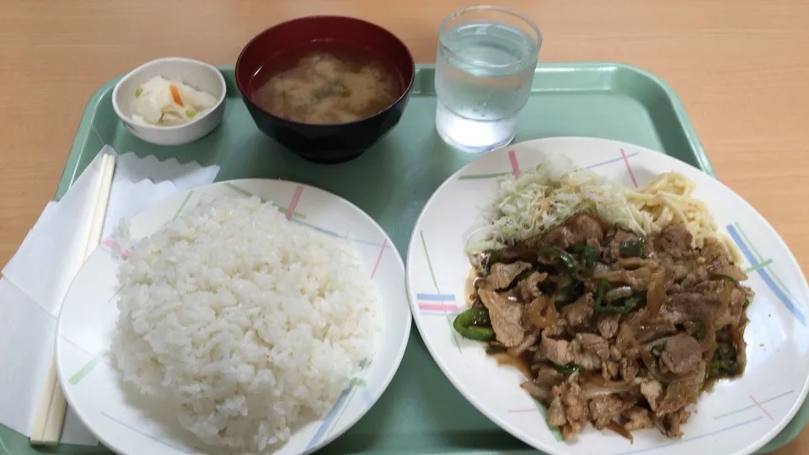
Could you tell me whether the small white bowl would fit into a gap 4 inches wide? yes
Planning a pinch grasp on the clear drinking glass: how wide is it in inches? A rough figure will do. about 3 inches
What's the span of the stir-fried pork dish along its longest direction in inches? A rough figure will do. about 6 inches
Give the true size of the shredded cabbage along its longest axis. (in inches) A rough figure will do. about 4 inches
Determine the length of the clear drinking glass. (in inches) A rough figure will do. about 4 inches
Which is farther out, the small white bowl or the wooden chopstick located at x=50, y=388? the small white bowl
